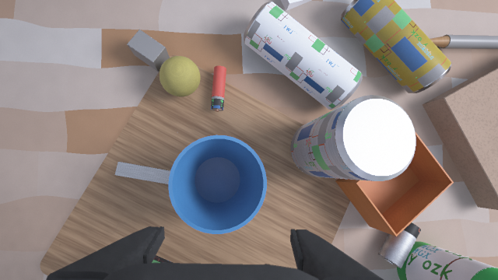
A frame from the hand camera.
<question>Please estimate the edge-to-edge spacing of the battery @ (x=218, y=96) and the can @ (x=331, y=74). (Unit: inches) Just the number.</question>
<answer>1.4</answer>
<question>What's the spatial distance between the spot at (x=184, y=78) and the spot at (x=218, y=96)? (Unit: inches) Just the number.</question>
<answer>1.7</answer>
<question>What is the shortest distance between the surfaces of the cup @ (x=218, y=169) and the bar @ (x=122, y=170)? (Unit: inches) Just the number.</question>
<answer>0.6</answer>
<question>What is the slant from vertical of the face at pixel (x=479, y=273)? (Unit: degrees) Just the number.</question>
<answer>1</answer>
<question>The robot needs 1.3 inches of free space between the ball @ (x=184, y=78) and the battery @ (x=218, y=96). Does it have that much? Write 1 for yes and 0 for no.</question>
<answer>0</answer>
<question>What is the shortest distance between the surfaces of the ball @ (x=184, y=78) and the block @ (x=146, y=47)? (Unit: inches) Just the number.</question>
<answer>0.3</answer>
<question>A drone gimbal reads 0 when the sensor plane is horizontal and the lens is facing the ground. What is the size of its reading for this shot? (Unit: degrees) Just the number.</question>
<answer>10</answer>
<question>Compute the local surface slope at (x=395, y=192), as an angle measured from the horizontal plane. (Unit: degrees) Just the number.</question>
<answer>0</answer>
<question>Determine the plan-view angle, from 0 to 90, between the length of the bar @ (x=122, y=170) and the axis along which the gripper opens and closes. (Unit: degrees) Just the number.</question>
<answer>9</answer>
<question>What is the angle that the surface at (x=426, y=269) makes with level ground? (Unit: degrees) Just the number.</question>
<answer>90</answer>
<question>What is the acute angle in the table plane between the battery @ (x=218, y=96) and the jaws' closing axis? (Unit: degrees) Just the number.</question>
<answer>88</answer>
